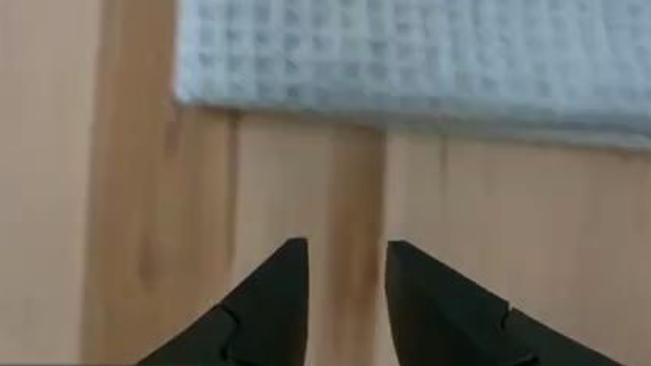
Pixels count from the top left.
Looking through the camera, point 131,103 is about 15cm away.
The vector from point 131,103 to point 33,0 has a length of 4cm.
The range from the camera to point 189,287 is 15cm.
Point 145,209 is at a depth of 15cm.
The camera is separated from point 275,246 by 16cm.
